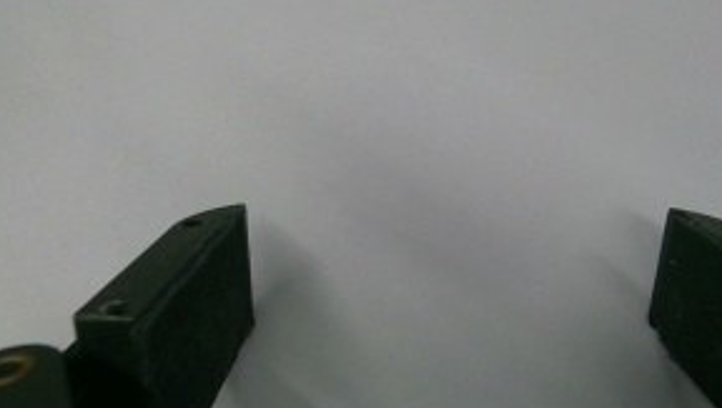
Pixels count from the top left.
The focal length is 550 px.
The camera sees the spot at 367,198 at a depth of 12 centimetres.
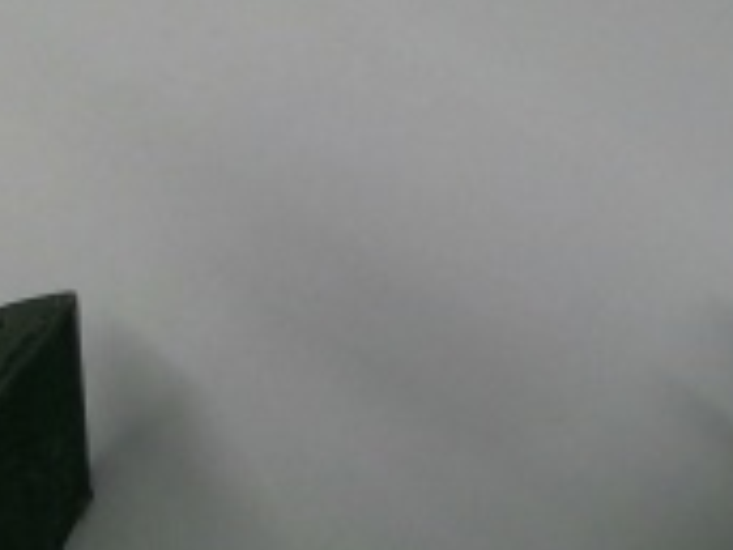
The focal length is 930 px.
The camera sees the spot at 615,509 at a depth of 10 centimetres.
